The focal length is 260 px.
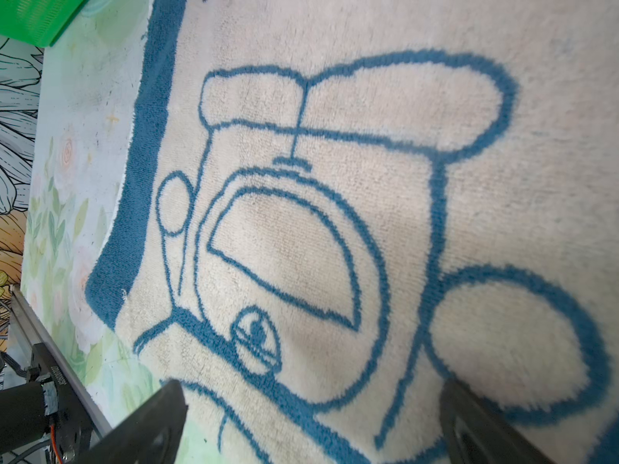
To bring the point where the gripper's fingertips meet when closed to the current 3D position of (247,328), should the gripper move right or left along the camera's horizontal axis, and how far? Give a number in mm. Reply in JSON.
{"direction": "left", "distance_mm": 34}

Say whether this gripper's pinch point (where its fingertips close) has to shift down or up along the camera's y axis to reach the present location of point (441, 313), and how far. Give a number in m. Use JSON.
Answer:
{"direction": "up", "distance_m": 0.027}

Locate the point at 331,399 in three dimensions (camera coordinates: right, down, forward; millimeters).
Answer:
(10, 71, 114)

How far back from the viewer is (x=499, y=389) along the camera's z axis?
8.2 centimetres

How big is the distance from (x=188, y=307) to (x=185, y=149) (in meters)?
0.100

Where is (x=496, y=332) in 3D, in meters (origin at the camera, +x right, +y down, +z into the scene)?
(0.062, 0.031, 0.083)

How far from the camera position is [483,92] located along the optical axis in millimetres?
89

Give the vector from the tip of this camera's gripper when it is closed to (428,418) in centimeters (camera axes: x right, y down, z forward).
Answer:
(4.4, 1.0, 0.1)

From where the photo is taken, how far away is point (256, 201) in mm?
140

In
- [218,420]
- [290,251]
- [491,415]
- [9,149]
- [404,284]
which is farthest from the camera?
[9,149]

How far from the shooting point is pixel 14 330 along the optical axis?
1.556 feet

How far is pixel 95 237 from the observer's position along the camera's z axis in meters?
0.283

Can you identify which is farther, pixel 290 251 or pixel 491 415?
pixel 290 251

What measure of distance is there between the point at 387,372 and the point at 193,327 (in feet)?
0.415

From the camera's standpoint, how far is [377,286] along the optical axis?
0.105 meters

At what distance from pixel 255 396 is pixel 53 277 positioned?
1.279 ft

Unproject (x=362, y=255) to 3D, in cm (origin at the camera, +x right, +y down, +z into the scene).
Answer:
(2.2, 0.9, 10.9)

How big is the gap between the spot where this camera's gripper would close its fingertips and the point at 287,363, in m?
0.039

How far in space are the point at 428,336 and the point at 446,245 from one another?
0.032 metres

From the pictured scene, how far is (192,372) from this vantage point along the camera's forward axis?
0.553 feet

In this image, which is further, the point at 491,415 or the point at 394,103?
the point at 394,103

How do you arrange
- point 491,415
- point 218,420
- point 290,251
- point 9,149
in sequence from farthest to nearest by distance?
1. point 9,149
2. point 218,420
3. point 290,251
4. point 491,415

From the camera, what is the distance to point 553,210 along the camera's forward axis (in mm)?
78

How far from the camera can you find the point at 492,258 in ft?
0.278

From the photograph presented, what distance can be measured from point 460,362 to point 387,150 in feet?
0.256

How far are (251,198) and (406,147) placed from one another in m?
0.081

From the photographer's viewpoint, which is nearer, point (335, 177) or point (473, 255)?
point (473, 255)
